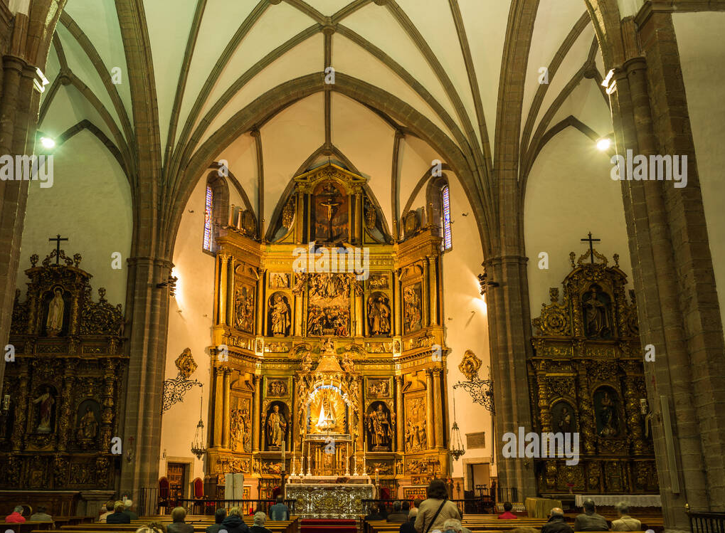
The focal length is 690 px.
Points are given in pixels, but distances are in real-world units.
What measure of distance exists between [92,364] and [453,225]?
42.7ft

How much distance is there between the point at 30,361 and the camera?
19.2m

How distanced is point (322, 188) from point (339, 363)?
283 inches

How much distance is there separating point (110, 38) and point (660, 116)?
565 inches

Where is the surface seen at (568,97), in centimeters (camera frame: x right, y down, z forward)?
(604, -495, 2082)

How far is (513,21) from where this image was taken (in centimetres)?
1845

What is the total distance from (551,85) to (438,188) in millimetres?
6912

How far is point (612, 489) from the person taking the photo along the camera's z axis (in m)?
18.5

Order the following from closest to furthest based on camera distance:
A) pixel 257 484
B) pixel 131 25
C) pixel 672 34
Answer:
pixel 672 34
pixel 131 25
pixel 257 484

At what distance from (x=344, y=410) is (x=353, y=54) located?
11.7 m

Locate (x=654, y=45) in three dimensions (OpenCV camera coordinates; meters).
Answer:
(4.37, -3.30, 10.70)

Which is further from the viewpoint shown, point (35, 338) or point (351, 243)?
point (351, 243)

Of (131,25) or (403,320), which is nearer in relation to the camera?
(131,25)

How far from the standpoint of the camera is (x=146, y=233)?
64.8 ft

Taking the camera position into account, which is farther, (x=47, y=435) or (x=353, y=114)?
(x=353, y=114)

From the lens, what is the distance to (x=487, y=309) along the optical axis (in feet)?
66.4

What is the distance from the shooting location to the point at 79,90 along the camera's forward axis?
66.0 ft

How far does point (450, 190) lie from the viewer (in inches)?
991

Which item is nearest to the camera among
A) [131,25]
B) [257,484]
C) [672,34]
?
[672,34]

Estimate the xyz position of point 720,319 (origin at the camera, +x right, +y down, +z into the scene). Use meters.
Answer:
(4.79, 0.71, 9.44)

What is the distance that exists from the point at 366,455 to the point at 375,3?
1450 centimetres

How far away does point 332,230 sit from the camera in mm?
26991

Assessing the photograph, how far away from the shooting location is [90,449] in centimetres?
1838
